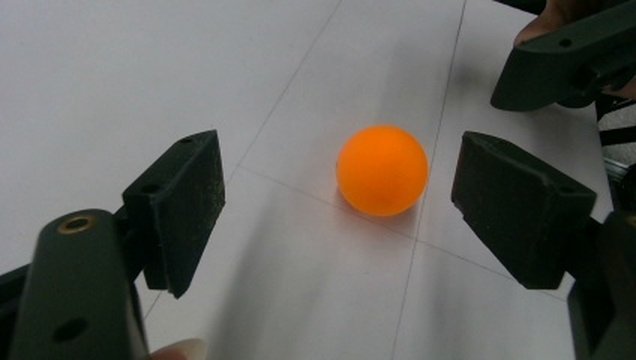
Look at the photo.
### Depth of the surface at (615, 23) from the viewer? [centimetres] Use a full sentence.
The surface at (615, 23) is at a depth of 8.7 centimetres.

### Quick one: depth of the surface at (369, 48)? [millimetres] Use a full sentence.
The surface at (369, 48) is at a depth of 228 millimetres.

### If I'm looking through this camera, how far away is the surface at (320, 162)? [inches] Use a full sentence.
From the lens, the surface at (320, 162) is about 6.6 inches away.

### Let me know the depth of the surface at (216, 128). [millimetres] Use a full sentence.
The range from the camera to the surface at (216, 128) is 168 millimetres.

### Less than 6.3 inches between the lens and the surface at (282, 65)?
no

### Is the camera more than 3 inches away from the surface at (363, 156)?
yes

